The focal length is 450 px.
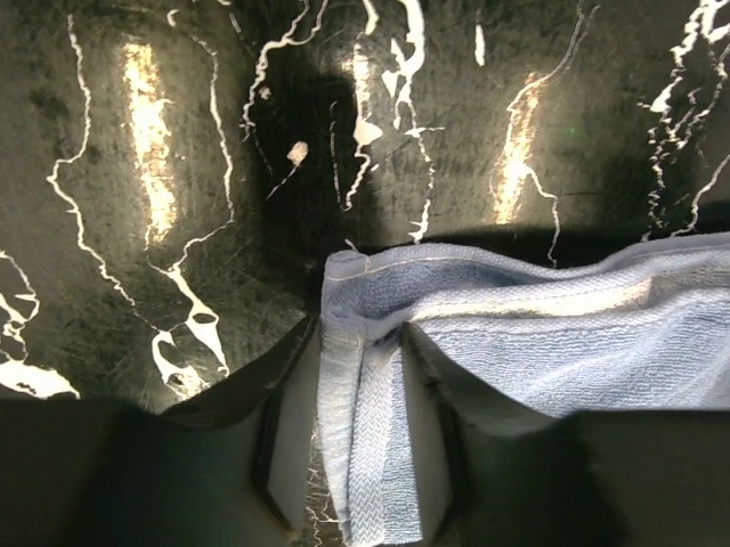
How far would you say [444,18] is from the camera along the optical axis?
11.9 cm

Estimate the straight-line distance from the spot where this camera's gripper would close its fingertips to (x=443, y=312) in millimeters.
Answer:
29

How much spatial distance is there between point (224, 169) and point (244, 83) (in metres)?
0.024

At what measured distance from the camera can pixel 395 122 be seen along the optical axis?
13.1cm

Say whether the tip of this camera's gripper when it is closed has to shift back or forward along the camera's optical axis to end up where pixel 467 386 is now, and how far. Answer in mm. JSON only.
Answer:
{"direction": "back", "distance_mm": 58}

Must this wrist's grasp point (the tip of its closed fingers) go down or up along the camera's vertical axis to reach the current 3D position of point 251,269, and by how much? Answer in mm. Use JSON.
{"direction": "up", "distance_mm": 22}

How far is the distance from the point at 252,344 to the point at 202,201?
5.6cm

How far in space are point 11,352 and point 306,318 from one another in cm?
9.8

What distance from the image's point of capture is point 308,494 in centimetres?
21.3

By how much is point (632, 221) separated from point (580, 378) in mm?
63

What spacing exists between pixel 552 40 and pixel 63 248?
15.6cm

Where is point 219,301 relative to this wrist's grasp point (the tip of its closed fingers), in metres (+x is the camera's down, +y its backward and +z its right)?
(-0.011, -0.001, -0.048)

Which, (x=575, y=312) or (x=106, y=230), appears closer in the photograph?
(x=106, y=230)

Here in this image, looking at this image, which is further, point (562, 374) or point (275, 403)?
point (562, 374)

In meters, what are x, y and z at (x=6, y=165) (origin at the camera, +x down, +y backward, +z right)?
(-0.030, -0.117, -0.096)

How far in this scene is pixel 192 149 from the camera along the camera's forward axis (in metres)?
0.124

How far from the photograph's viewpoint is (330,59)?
11.9 cm

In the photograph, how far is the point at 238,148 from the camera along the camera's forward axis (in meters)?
0.126

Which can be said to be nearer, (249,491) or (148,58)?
(249,491)

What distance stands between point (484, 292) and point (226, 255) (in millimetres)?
86

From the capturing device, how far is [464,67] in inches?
4.98

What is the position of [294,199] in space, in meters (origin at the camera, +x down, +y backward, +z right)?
(-0.024, -0.137, -0.022)

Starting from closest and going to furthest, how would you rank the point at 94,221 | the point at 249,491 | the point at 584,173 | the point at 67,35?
the point at 249,491, the point at 67,35, the point at 94,221, the point at 584,173

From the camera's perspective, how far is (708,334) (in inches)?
6.54

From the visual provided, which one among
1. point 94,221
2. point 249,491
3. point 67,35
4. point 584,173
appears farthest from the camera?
point 584,173

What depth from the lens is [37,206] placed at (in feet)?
0.406

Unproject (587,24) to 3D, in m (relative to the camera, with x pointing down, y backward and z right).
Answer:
(-0.073, -0.127, 0.064)
